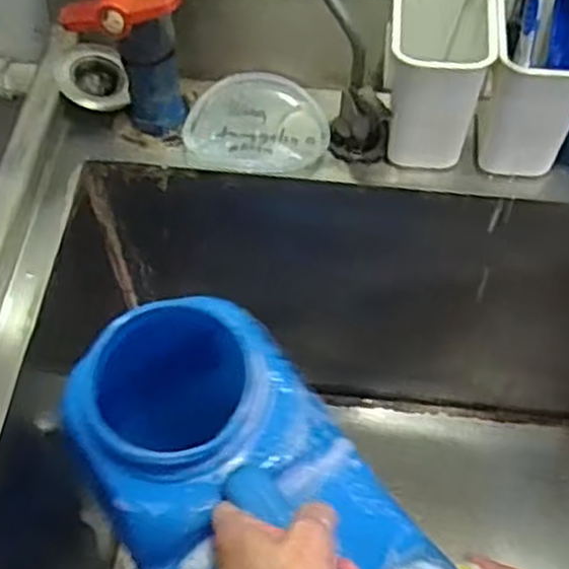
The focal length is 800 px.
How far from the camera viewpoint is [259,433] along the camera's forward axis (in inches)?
20.34

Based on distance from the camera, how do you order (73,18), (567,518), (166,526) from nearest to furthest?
(166,526), (73,18), (567,518)

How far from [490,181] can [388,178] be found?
8.2 cm

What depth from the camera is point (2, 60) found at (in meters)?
0.84

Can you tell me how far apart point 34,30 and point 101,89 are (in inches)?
6.40

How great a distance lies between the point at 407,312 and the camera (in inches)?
37.31

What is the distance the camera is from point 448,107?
0.59 metres

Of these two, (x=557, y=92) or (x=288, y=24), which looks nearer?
(x=557, y=92)

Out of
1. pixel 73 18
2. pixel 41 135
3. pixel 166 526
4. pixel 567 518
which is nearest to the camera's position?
pixel 166 526

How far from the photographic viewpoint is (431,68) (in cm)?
56.8

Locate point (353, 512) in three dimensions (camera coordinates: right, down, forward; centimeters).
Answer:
(4.5, 15.0, 51.7)

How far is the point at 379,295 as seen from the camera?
0.95 meters

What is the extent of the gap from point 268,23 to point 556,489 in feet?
1.99

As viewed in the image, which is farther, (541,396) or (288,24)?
(541,396)

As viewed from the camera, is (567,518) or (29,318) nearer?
(29,318)

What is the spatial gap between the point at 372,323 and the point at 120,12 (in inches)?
19.89

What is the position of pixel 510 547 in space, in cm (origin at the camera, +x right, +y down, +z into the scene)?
(25.7, 29.8, 88.9)

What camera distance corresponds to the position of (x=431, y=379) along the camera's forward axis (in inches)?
37.15

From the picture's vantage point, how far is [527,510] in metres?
0.90

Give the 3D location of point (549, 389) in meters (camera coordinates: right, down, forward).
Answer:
(0.311, 0.124, 0.936)

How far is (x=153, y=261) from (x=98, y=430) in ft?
1.02

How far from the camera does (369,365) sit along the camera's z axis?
3.158 feet

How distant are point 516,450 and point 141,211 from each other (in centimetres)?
51.8
